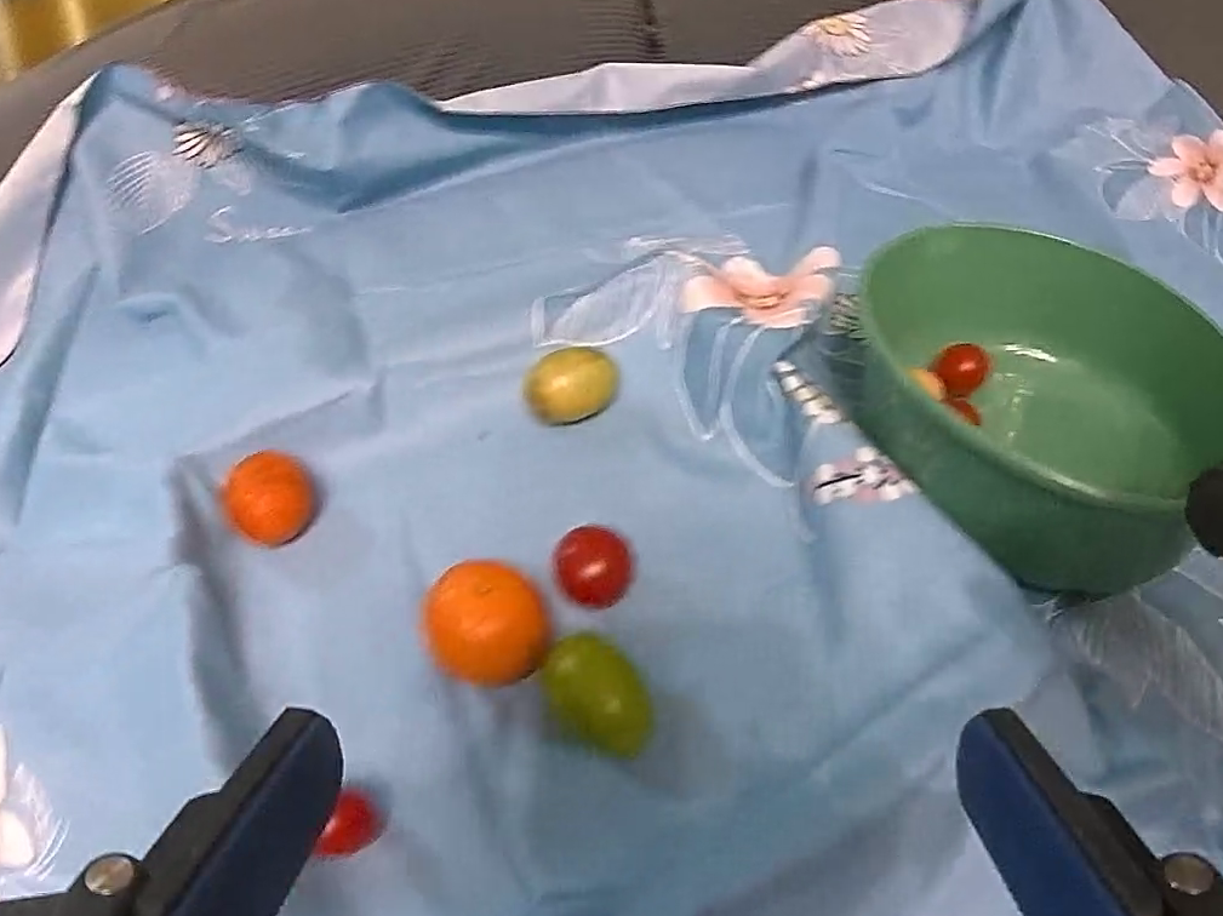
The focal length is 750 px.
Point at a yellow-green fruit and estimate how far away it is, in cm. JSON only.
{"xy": [573, 383], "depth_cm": 34.3}
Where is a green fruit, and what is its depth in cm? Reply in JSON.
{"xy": [596, 696], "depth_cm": 23.6}
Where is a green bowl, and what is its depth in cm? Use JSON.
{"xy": [1056, 502], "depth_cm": 23.3}
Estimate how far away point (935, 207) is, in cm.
52.9
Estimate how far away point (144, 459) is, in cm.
29.8
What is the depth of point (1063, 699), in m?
0.228
